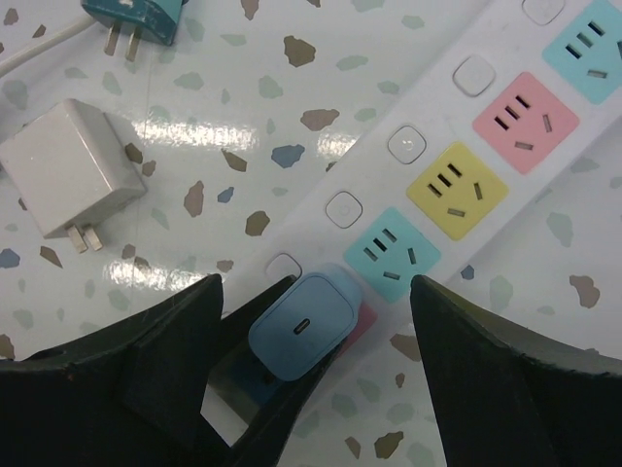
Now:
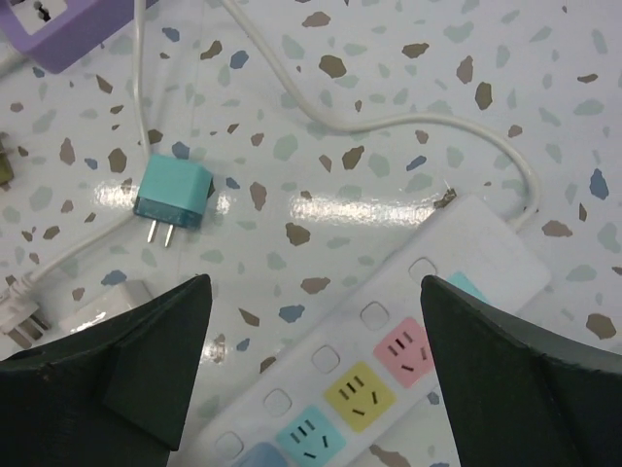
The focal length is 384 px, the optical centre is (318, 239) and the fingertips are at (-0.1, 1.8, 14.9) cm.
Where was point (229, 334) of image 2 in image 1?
[209, 181]
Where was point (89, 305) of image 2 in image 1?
[30, 129]
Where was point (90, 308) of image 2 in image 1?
[32, 135]
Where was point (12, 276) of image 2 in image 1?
out of view
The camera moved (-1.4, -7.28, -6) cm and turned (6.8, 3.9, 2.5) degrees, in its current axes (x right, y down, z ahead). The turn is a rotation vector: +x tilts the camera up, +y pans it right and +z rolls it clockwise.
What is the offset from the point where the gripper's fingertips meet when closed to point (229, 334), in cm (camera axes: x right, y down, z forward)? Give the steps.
Same point in image 1: (209, 181)
Lens distortion: small
Without the rotation = (209, 181) rotated by (-6.8, -3.9, -2.5) degrees = (180, 232)
Parallax in y = 232 - 334 = -102 px
Pixels from centre = 232 - 239 = -7 px
Depth = (focal length * move down - pixels from centre * move ahead) / parallax = (384 * (-7.28) - (-7) * (-6)) / (-102) = (-2795.52 - 42) / (-102) = -2837.52 / (-102) = 27.8 cm
Right of the camera = (x - centre x) * depth / focal length = (229 - 318) * 27.8 / 384 = -6.4 cm
Down from the camera = (y - centre y) * depth / focal length = (334 - 239) * 27.8 / 384 = 6.9 cm
Offset = (right, down, depth) - fingertips = (-6.4, 6.9, 27.8) - (-0.1, 1.8, 14.9) = (-6.3, 5.1, 12.9) cm
If I closed now, would that point be between the fingertips? no
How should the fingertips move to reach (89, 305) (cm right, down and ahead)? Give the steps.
Same point in image 1: (30, 129)
Lens distortion: small
Without the rotation = (30, 129) rotated by (-6.8, -3.9, -2.5) degrees = (-9, 186)
Parallax in y = 186 - 305 = -119 px
Pixels from centre = 186 - 239 = -53 px
Depth = (focal length * move down - pixels from centre * move ahead) / parallax = (384 * (-7.28) - (-53) * (-6)) / (-119) = (-2795.52 - 318) / (-119) = -3113.52 / (-119) = 26.2 cm
Right of the camera: about -15.8 cm
Down from the camera: about 4.6 cm
Offset = (right, down, depth) - fingertips = (-15.8, 4.6, 26.2) - (-0.1, 1.8, 14.9) = (-15.7, 2.8, 11.3) cm
If I closed now, would that point be between the fingertips? no
